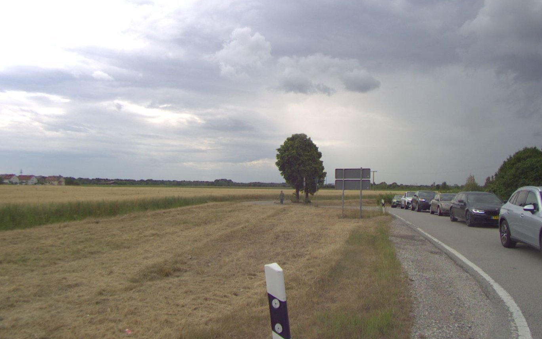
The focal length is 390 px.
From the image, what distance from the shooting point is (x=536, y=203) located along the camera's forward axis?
8.87 metres

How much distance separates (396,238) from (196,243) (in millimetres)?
6148

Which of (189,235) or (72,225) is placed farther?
(72,225)

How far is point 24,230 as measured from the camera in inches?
530

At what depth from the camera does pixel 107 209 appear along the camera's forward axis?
2194 cm

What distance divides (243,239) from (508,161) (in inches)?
2220

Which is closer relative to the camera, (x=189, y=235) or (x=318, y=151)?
(x=189, y=235)

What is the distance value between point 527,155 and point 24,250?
60.9 metres

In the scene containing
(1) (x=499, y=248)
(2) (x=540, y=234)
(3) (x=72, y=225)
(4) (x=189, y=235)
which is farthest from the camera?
(3) (x=72, y=225)

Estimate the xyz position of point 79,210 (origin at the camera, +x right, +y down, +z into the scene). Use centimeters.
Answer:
(-984, 201, 2026)

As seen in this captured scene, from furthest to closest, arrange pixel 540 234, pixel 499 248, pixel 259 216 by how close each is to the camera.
pixel 259 216 > pixel 499 248 > pixel 540 234

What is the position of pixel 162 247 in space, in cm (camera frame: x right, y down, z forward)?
(-298, 207, 1083)

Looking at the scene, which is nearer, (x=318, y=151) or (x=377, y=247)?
(x=377, y=247)

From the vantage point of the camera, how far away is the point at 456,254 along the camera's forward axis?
9353 mm

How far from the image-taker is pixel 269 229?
51.8 ft

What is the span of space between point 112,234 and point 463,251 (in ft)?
35.4

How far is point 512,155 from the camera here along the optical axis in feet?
187

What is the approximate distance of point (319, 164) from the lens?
48535 mm

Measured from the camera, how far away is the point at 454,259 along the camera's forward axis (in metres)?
8.95

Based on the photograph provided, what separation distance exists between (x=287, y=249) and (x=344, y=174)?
14372mm

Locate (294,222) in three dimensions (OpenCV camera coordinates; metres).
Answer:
(1.16, 2.53, 19.49)

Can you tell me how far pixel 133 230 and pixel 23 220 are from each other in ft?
15.9

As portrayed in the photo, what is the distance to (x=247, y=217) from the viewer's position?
69.7 feet
